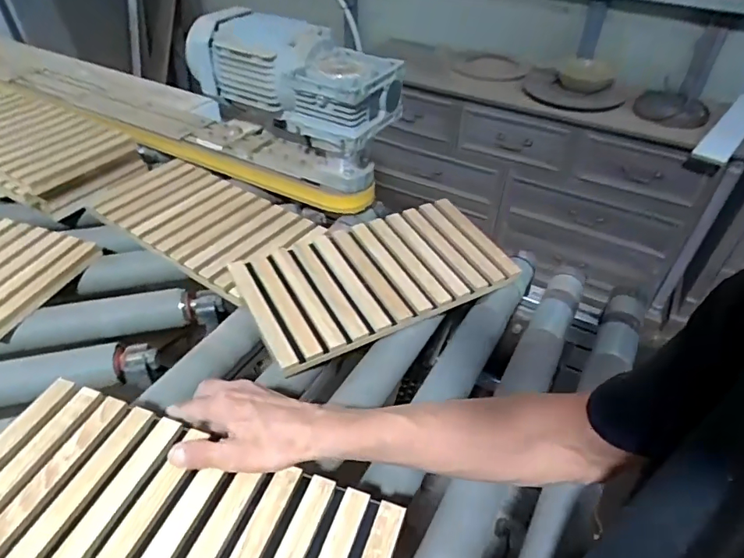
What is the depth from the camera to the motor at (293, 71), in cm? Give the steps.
Edge pixels: (191, 27), (397, 119)
Physical size parallel to the image plane ≈ 35.8 cm
Apparent size = √((397 - 191)² + (119 - 27)²) = 226 px
Focal length ≈ 500 px
Distance = focal length × physical size / apparent size = 500 × 35.8 / 226 = 79.2 cm
